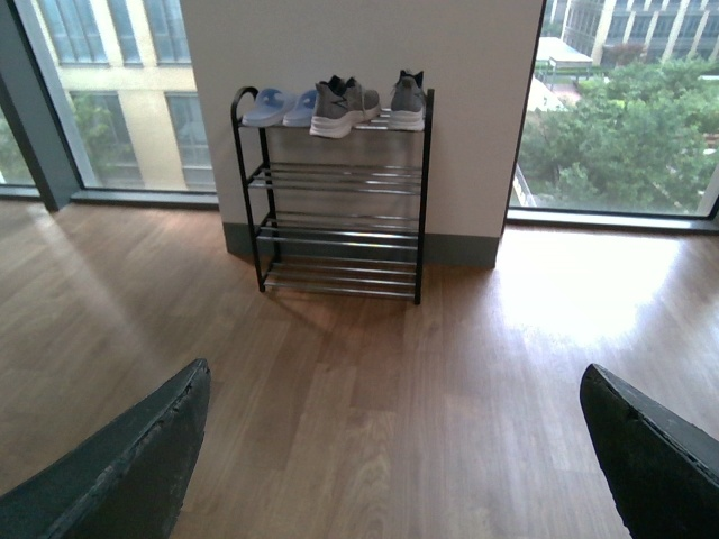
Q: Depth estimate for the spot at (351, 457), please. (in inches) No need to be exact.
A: 36 in
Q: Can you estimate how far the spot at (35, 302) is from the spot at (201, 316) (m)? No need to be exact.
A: 0.55 m
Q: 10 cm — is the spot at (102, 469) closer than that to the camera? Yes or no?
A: yes
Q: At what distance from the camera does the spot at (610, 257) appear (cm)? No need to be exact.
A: 154 cm
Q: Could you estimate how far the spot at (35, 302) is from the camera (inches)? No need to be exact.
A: 54 in
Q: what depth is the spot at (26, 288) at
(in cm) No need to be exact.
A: 143 cm
